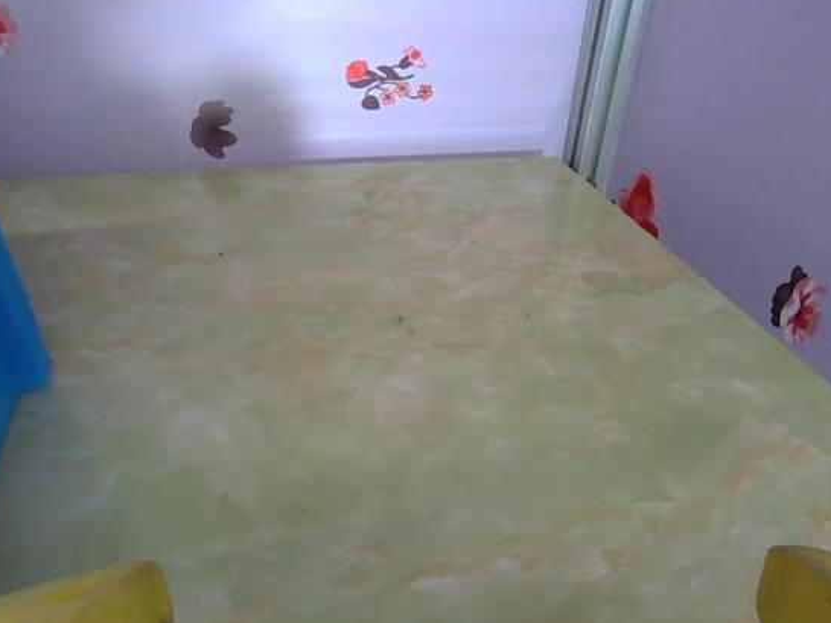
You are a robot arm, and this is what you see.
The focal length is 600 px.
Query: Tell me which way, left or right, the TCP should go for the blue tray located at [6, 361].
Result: Left
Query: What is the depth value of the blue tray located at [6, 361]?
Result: Around 220 mm
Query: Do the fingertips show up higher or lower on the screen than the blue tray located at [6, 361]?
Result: Lower
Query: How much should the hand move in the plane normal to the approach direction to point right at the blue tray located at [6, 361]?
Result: Left: 169 mm, then down: 24 mm
